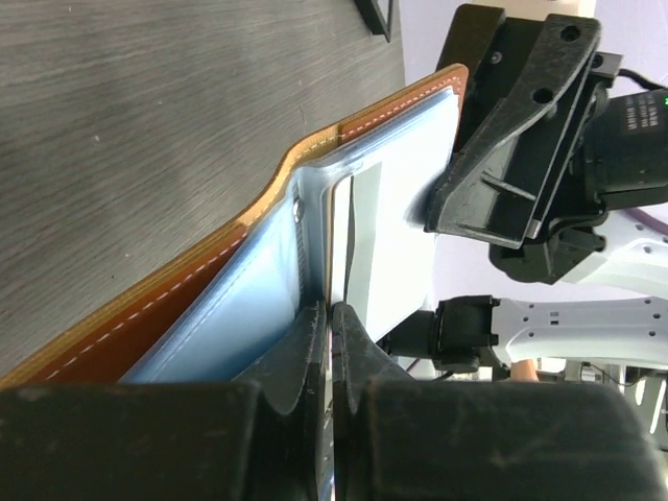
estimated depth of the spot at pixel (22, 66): 6.3 inches.
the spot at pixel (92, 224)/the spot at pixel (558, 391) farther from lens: The spot at pixel (92, 224).
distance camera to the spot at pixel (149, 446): 1.2 inches.
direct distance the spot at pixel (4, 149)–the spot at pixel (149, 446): 6.7 inches.
